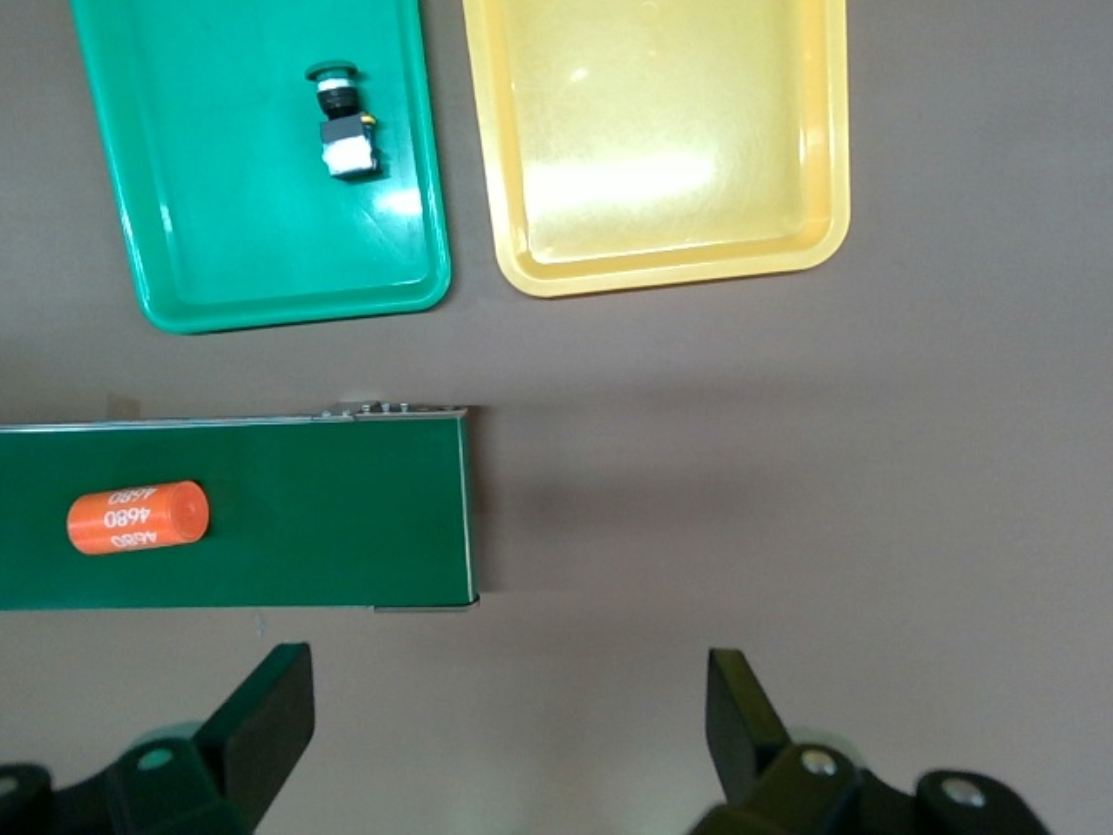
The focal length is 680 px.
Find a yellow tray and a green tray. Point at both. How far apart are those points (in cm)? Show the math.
Yellow tray: pixel (666, 134), depth: about 51.2 cm
Green tray: pixel (246, 235), depth: about 54.0 cm
Difference in the image plane: about 34.2 cm
Depth difference = 54.0 - 51.2 = 2.8 cm
Straight-line distance = sqrt(difference in the image plane^2 + depth difference^2) = sqrt(34.2^2 + 2.8^2) = 34.3 cm
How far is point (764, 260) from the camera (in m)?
0.510
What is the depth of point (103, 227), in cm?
54.3
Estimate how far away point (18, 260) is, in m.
0.551
